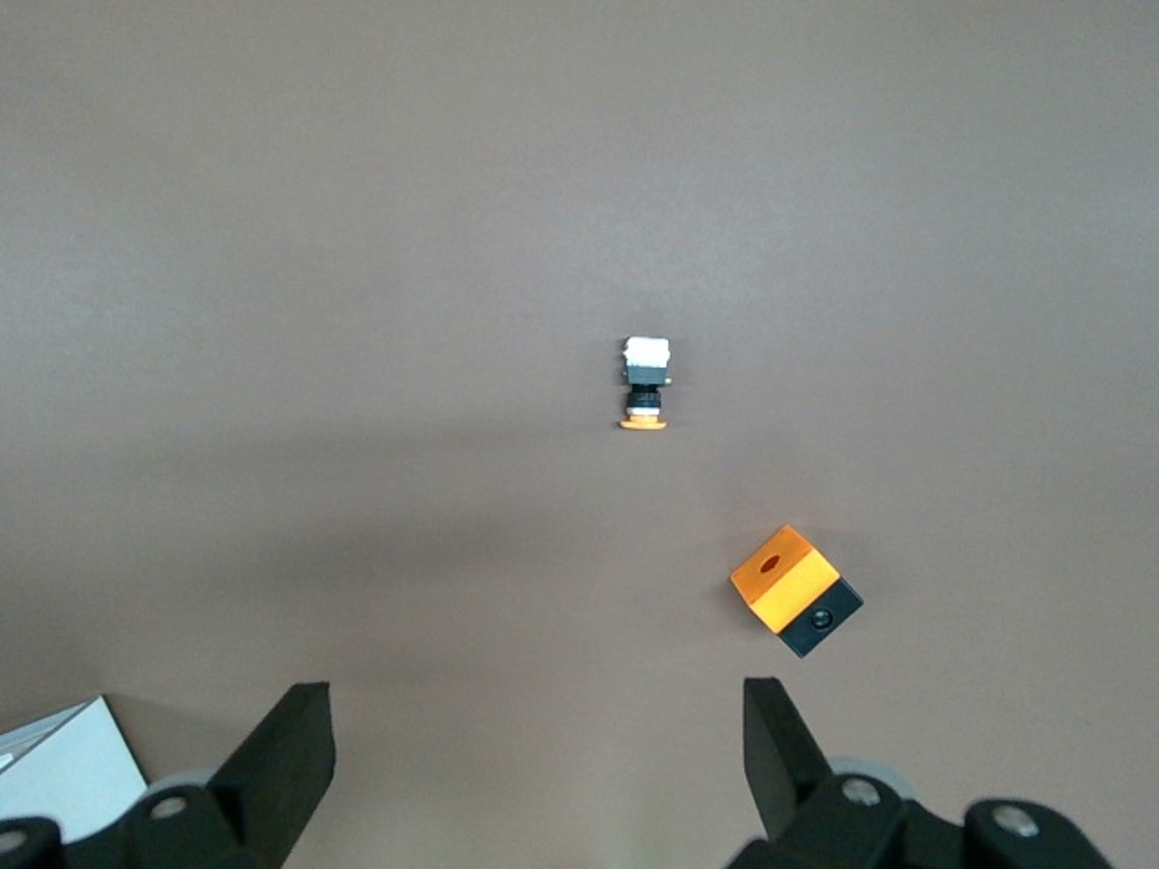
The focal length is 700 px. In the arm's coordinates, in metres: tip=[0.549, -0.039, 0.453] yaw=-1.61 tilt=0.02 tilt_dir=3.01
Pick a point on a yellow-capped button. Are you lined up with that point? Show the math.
Yellow-capped button: at (641, 382)
Where the gripper would land: (567, 436)
Gap right in the image ≈ 0.062 m
Gap up in the image ≈ 0.047 m
Image right, in the arm's axes = (cos(yaw), sin(yaw)) = (cos(-1.61), sin(-1.61)) = (-0.039, -0.999)
Image up, in the arm's axes = (-sin(yaw), cos(yaw)) = (0.999, -0.039)
Move = gap right * image right + gap up * image up = 0.062 * (-0.039, -0.999) + 0.047 * (0.999, -0.039) = (0.045, -0.064) m
New position = tip + move = (0.549, -0.039) + (0.045, -0.064) = (0.594, -0.103) m
Distance to move = sqrt(0.045^2 + (-0.064)^2) = 0.078 m
Lined up (within 0.02 m)? 0.078 >= 0.02, so no
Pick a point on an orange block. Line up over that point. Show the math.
Orange block: at (794, 582)
Where the gripper would land: (567, 436)
Gap right in the image ≈ 0.182 m
Gap up in the image ≈ -0.112 m
Image right, in the arm's axes = (cos(yaw), sin(yaw)) = (cos(-1.61), sin(-1.61)) = (-0.039, -0.999)
Image up, in the arm's axes = (-sin(yaw), cos(yaw)) = (0.999, -0.039)
Move = gap right * image right + gap up * image up = 0.182 * (-0.039, -0.999) + (-0.112) * (0.999, -0.039) = (-0.119, -0.177) m
New position = tip + move = (0.549, -0.039) + (-0.119, -0.177) = (0.430, -0.216) m
Distance to move = sqrt((-0.119)^2 + (-0.177)^2) = 0.213 m
Lined up before the move (within 0.02 m)? 0.213 >= 0.02, so no
